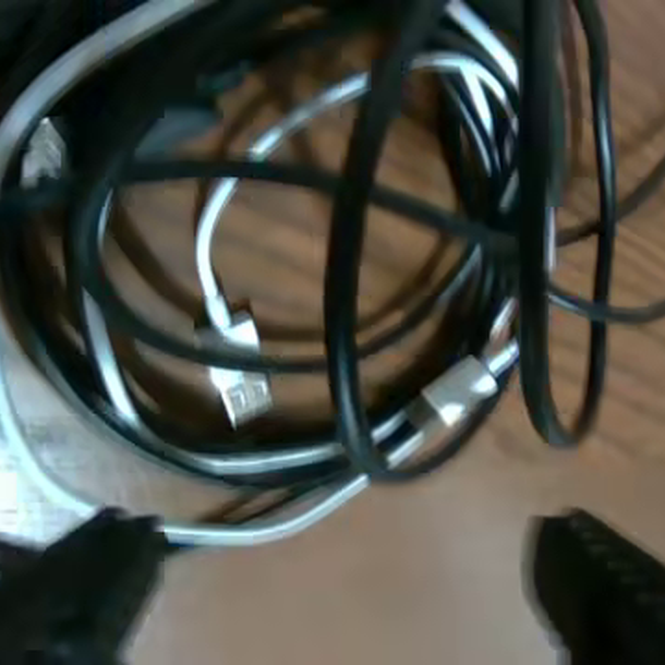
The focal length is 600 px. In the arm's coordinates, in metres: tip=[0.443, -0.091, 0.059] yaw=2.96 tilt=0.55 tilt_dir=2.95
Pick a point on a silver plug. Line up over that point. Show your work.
Silver plug: at (462, 386)
Going straight down, the gripper lands at: (204, 373)
Gap right in the picture ≈ 0.069 m
Gap up in the picture ≈ -0.016 m
Picture right, in the arm's axes = (cos(yaw), sin(yaw)) = (cos(2.96), sin(2.96)) = (-0.984, 0.181)
Picture up, in the arm's axes = (-sin(yaw), cos(yaw)) = (-0.181, -0.984)
Move = gap right × picture right + gap up × picture up = 0.069 × (-0.984, 0.181) + (-0.016) × (-0.181, -0.984) = (-0.065, 0.028) m
Goal = tip + move = (0.443, -0.091) + (-0.065, 0.028) = (0.378, -0.063) m
Length of the move = √((-0.065)² + 0.028²) = 0.071 m
Lined up already (within 0.02 m)? 0.071 ≥ 0.02, so no
